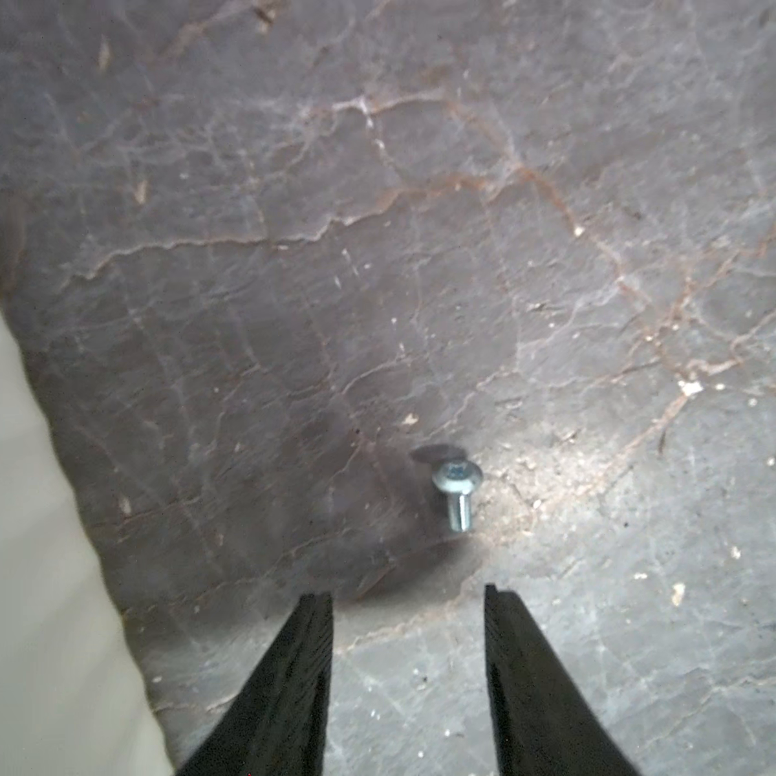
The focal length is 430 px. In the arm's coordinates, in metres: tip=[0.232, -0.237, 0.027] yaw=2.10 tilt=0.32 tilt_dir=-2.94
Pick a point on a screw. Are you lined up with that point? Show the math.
Screw: at (458, 491)
Where the gripper would land: (394, 576)
Error right in the picture ≈ 0.017 m
Error up in the picture ≈ 0.021 m
Picture right, in the arm's axes = (cos(yaw), sin(yaw)) = (cos(2.10), sin(2.10)) = (-0.505, 0.863)
Picture up, in the arm's axes = (-sin(yaw), cos(yaw)) = (-0.863, -0.505)
Move = error right × picture right + error up × picture up = 0.017 × (-0.505, 0.863) + 0.021 × (-0.863, -0.505) = (-0.027, 0.004) m
Target = tip + move = (0.232, -0.237) + (-0.027, 0.004) = (0.205, -0.233) m
Length of the move = √((-0.027)² + 0.004²) = 0.027 m
Lined up (within 0.02 m)? 0.027 ≥ 0.02, so no
